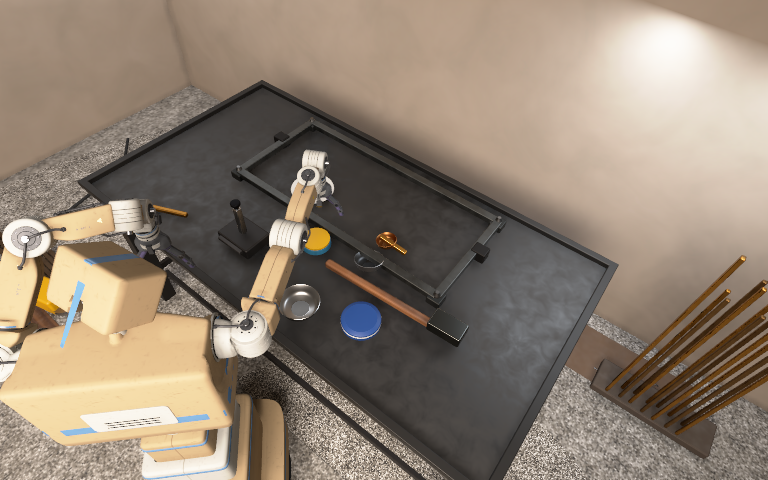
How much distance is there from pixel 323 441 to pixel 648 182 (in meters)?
1.806

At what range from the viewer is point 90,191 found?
73.46 inches

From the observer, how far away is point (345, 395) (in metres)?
1.383

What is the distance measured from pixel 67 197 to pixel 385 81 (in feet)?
7.133

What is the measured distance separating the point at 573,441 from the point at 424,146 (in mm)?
1669

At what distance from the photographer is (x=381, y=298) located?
1.610 meters

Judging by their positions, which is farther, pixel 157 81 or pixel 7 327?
pixel 157 81

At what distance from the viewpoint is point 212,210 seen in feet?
6.113

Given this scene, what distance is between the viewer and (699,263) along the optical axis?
2029mm

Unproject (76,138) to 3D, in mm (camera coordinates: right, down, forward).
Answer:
(-2193, -724, 3313)

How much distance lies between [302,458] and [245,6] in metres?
2.573

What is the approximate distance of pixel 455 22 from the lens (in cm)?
205.2

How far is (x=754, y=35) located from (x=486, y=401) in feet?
4.636

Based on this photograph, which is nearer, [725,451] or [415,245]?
[415,245]

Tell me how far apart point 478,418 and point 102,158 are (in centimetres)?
311.0

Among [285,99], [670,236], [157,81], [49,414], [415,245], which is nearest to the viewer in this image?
[49,414]

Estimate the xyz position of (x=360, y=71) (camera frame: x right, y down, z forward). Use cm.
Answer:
(-13.1, -93.8, 258.5)

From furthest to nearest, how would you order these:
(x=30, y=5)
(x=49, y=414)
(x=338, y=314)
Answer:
(x=30, y=5) → (x=338, y=314) → (x=49, y=414)

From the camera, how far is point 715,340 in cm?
221.7

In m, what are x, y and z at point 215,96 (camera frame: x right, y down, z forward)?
(-1.355, -1.154, 3.735)

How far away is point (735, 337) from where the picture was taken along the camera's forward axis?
1.644m

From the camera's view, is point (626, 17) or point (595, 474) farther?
point (595, 474)

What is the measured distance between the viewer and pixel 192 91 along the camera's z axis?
3.801m
